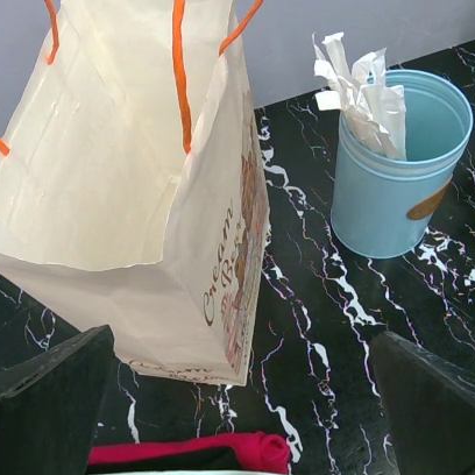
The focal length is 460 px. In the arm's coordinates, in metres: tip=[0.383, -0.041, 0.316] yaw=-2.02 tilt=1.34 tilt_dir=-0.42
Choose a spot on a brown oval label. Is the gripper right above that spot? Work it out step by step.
Brown oval label: at (429, 204)
Going straight down, the gripper lands at: (280, 449)
Offset right in the picture ≈ 0.141 m
Offset up in the picture ≈ 0.202 m
Picture right, in the arm's axes = (cos(yaw), sin(yaw)) = (cos(-2.02), sin(-2.02)) = (-0.434, -0.901)
Picture up, in the arm's axes = (-sin(yaw), cos(yaw)) = (0.901, -0.434)
Move = offset right × picture right + offset up × picture up = 0.141 × (-0.434, -0.901) + 0.202 × (0.901, -0.434) = (0.121, -0.215) m
Target = tip + move = (0.383, -0.041) + (0.121, -0.215) = (0.504, -0.256) m
Distance to move = √(0.121² + (-0.215)²) = 0.247 m
Lined up (within 0.02 m)? 0.247 ≥ 0.02, so no
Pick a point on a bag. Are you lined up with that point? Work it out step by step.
Bag: at (123, 220)
Going straight down, the gripper lands at: (280, 449)
Offset right in the picture ≈ -0.135 m
Offset up in the picture ≈ 0.187 m
Picture right, in the arm's axes = (cos(yaw), sin(yaw)) = (cos(-2.02), sin(-2.02)) = (-0.434, -0.901)
Picture up, in the arm's axes = (-sin(yaw), cos(yaw)) = (0.901, -0.434)
Move = offset right × picture right + offset up × picture up = -0.135 × (-0.434, -0.901) + 0.187 × (0.901, -0.434) = (0.227, 0.040) m
Target = tip + move = (0.383, -0.041) + (0.227, 0.040) = (0.610, -0.001) m
Distance to move = √(0.227² + 0.040²) = 0.230 m
Lined up (within 0.02 m)? 0.230 ≥ 0.02, so no
